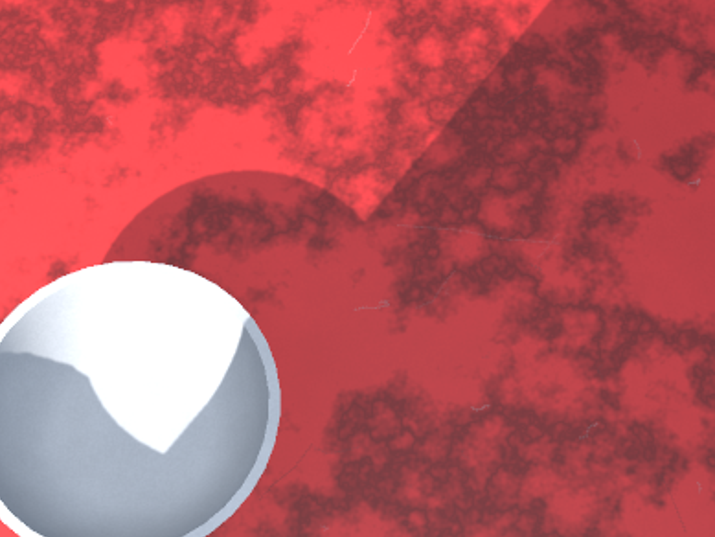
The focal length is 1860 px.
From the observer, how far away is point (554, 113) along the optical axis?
0.557m

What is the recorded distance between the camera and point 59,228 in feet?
1.808

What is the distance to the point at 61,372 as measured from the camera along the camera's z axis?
1.731 ft

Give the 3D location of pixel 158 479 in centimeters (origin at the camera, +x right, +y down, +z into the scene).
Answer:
(-5.4, 5.8, 51.8)

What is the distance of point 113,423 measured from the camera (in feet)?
1.721

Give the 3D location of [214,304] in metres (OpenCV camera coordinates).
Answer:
(-0.039, 0.010, 0.515)

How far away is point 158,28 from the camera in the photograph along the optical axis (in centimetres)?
57.4

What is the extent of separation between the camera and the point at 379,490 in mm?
518

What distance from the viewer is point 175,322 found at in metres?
0.527

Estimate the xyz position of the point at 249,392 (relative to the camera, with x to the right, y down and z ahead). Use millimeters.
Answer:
(-30, 34, 515)

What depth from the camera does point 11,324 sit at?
513 mm

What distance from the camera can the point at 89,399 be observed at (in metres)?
0.528
